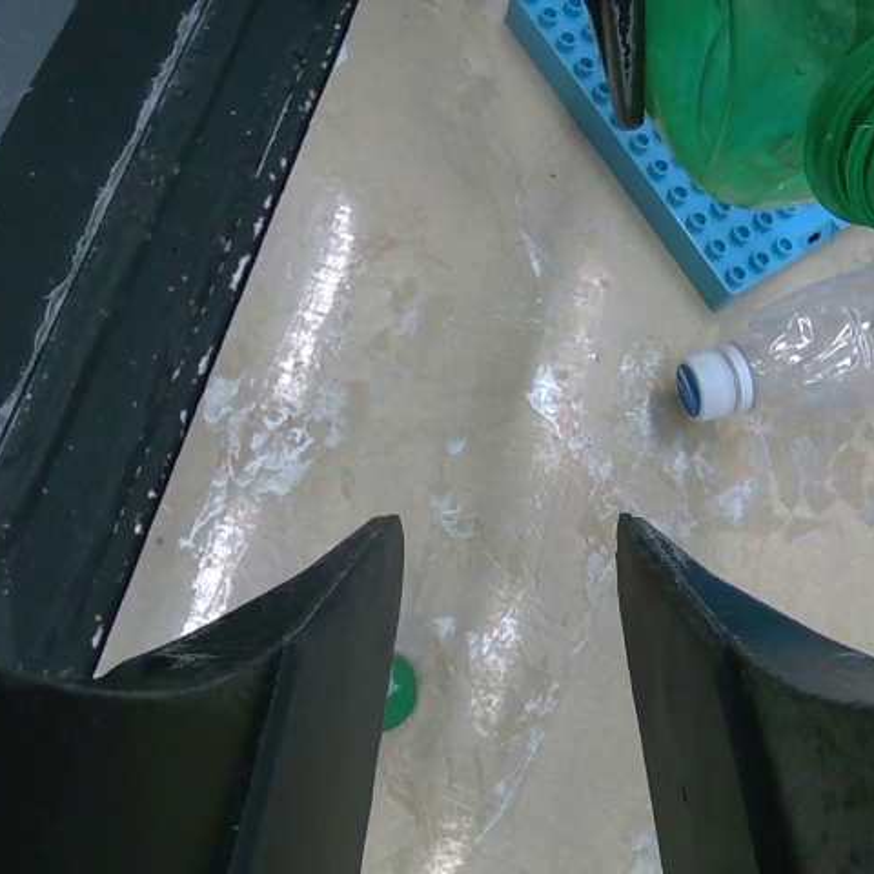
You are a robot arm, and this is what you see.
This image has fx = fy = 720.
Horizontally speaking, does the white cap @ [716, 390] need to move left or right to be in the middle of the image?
Left.
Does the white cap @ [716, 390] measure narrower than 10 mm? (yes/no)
No.
